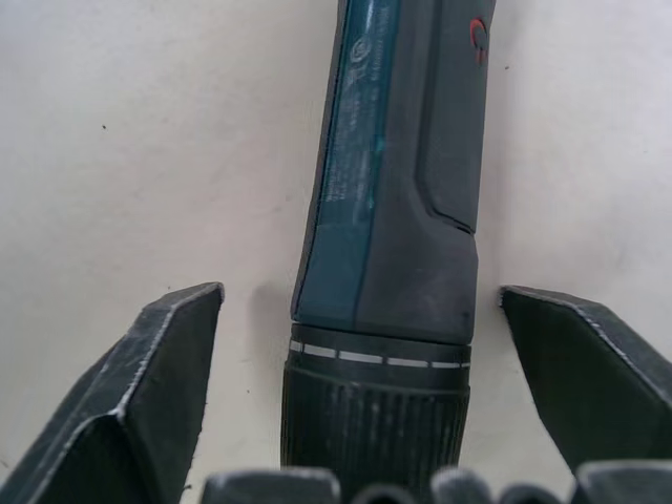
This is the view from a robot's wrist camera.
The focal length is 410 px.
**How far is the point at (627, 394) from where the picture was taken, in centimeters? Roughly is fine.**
6 centimeters

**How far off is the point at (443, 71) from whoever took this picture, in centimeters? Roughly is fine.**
8 centimeters

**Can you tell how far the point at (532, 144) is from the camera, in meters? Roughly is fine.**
0.11 meters

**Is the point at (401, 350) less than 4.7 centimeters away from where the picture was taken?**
no

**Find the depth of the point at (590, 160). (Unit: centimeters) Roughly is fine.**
11 centimeters

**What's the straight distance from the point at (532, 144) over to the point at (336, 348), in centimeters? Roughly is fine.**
8 centimeters

